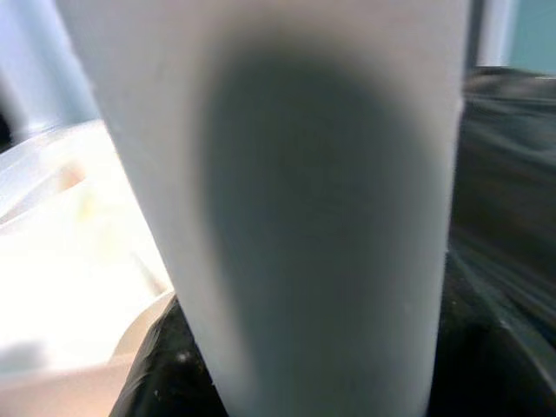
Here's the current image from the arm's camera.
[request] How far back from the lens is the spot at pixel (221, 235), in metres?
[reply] 0.055 m
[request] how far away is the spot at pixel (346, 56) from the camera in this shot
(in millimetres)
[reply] 45 mm
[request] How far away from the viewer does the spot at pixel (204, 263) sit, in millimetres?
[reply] 59 mm
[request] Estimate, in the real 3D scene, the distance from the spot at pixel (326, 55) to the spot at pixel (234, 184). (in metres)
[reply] 0.021 m
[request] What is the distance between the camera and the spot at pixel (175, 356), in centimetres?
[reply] 5.9 cm
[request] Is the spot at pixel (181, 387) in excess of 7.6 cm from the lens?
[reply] no
